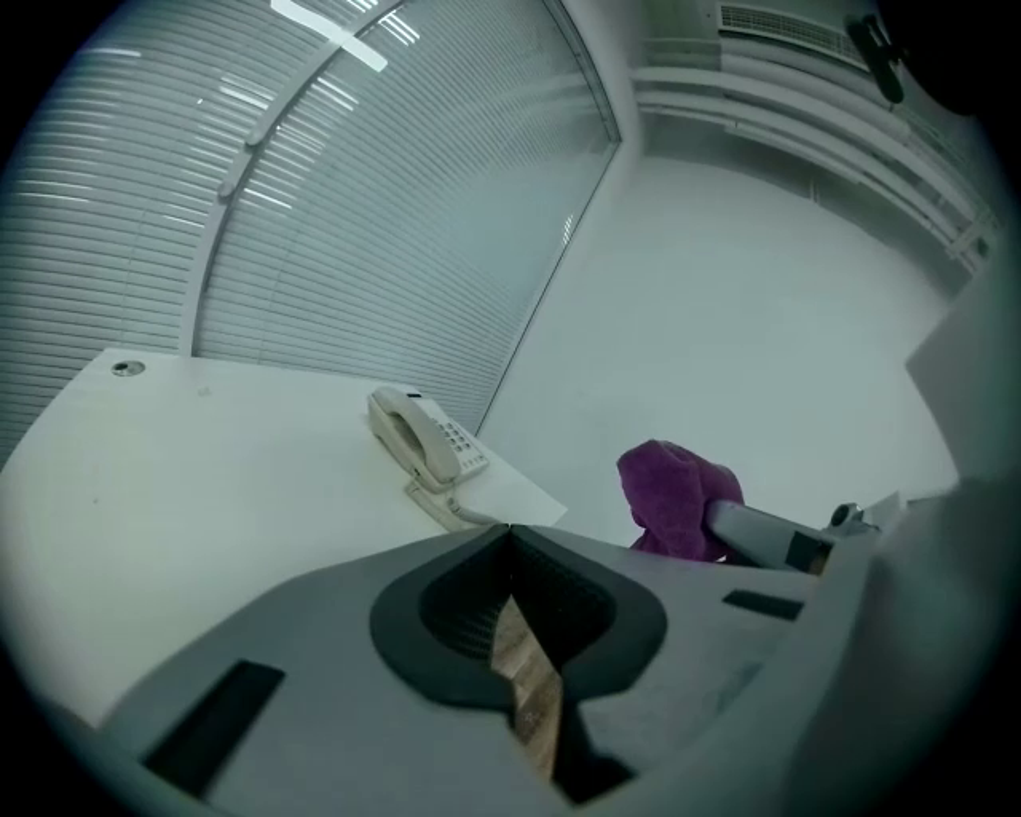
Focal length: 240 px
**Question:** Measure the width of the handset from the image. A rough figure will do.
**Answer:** 9 centimeters

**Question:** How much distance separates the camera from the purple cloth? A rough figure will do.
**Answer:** 12 centimeters

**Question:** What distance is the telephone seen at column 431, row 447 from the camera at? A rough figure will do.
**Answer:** 35 centimeters

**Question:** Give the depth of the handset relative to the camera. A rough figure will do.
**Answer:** 38 centimeters

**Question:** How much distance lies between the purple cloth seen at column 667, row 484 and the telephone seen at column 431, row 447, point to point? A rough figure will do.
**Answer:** 31 centimeters

